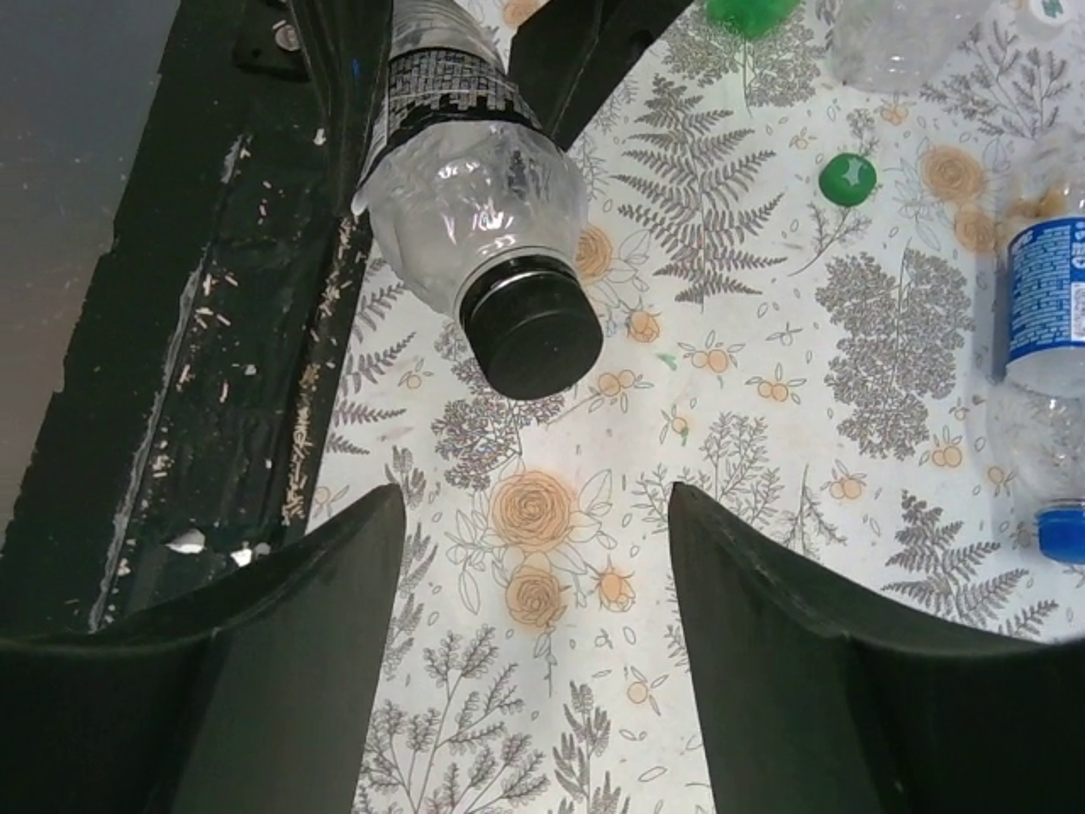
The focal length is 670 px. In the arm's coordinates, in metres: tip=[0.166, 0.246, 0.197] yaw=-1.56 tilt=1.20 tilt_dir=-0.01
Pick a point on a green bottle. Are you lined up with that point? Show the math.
Green bottle: at (751, 26)
Going straight down, the gripper lands at: (515, 576)
Error right in the image ≈ 0.144 m
Error up in the image ≈ 0.339 m
Image right, in the arm's axes = (cos(yaw), sin(yaw)) = (cos(-1.56), sin(-1.56)) = (0.011, -1.000)
Image up, in the arm's axes = (-sin(yaw), cos(yaw)) = (1.000, 0.011)
Move = error right × image right + error up × image up = 0.144 × (0.011, -1.000) + 0.339 × (1.000, 0.011) = (0.341, -0.140) m
Target = tip + move = (0.166, 0.246) + (0.341, -0.140) = (0.507, 0.106) m
Length of the move = √(0.341² + (-0.140)²) = 0.369 m
Lined up (within 0.02 m)? 0.369 ≥ 0.02, so no
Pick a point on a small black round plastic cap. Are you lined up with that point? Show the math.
Small black round plastic cap: at (529, 321)
Going straight down, the gripper lands at: (515, 576)
Error right in the image ≈ -0.003 m
Error up in the image ≈ 0.036 m
Image right, in the arm's axes = (cos(yaw), sin(yaw)) = (cos(-1.56), sin(-1.56)) = (0.011, -1.000)
Image up, in the arm's axes = (-sin(yaw), cos(yaw)) = (1.000, 0.011)
Move = error right × image right + error up × image up = -0.003 × (0.011, -1.000) + 0.036 × (1.000, 0.011) = (0.036, 0.003) m
Target = tip + move = (0.166, 0.246) + (0.036, 0.003) = (0.202, 0.249) m
Length of the move = √(0.036² + 0.003²) = 0.036 m
Lined up (within 0.02 m)? 0.036 ≥ 0.02, so no
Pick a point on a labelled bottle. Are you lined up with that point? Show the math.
Labelled bottle: at (1038, 406)
Going straight down, the gripper lands at: (515, 576)
Error right in the image ≈ 0.281 m
Error up in the image ≈ 0.091 m
Image right, in the arm's axes = (cos(yaw), sin(yaw)) = (cos(-1.56), sin(-1.56)) = (0.011, -1.000)
Image up, in the arm's axes = (-sin(yaw), cos(yaw)) = (1.000, 0.011)
Move = error right × image right + error up × image up = 0.281 × (0.011, -1.000) + 0.091 × (1.000, 0.011) = (0.094, -0.280) m
Target = tip + move = (0.166, 0.246) + (0.094, -0.280) = (0.260, -0.034) m
Length of the move = √(0.094² + (-0.280)²) = 0.295 m
Lined up (within 0.02 m)? 0.295 ≥ 0.02, so no
